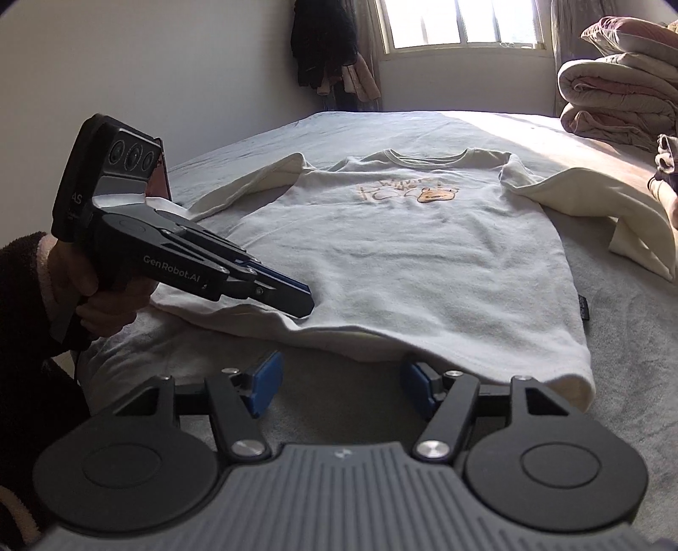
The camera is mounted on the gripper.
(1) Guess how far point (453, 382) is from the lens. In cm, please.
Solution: 9.4cm
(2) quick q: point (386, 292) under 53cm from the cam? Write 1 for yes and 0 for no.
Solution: 1
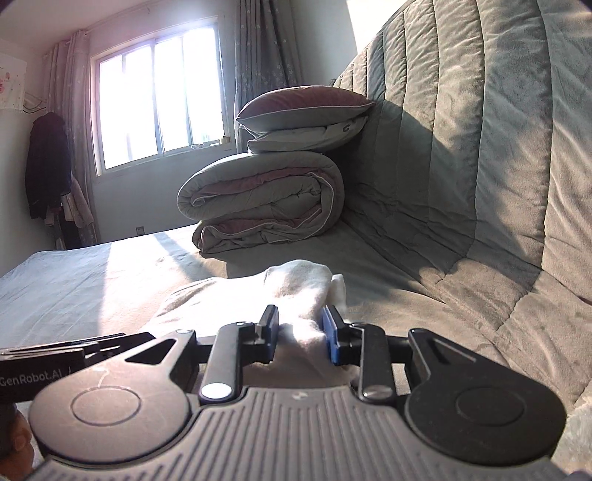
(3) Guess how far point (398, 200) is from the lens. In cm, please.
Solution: 60.9cm
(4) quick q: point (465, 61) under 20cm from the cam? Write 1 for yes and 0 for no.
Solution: 0
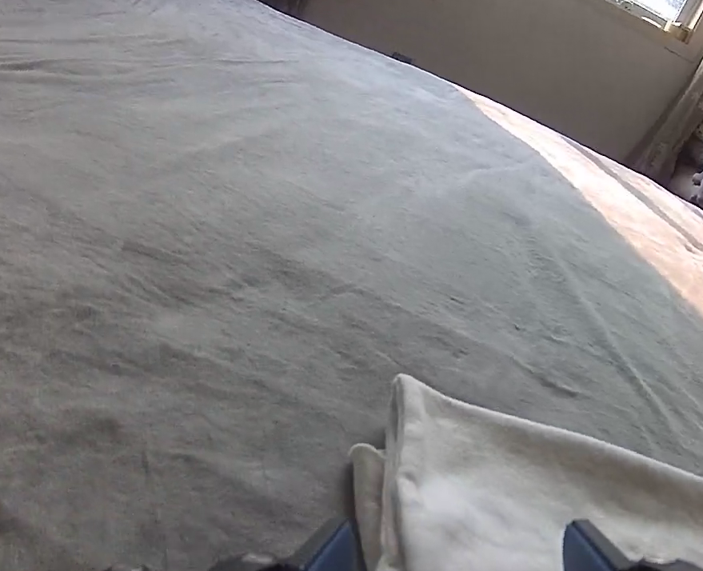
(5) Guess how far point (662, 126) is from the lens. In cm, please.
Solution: 206.3cm
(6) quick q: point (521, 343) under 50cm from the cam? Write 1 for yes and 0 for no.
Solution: 1
